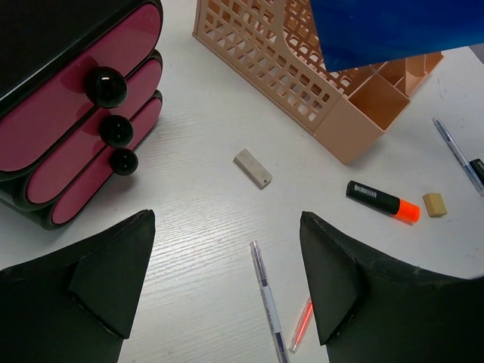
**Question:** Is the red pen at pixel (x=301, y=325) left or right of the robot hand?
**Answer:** right

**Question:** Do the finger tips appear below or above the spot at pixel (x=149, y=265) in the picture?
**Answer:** above

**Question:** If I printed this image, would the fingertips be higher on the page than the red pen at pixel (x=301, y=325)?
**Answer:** yes

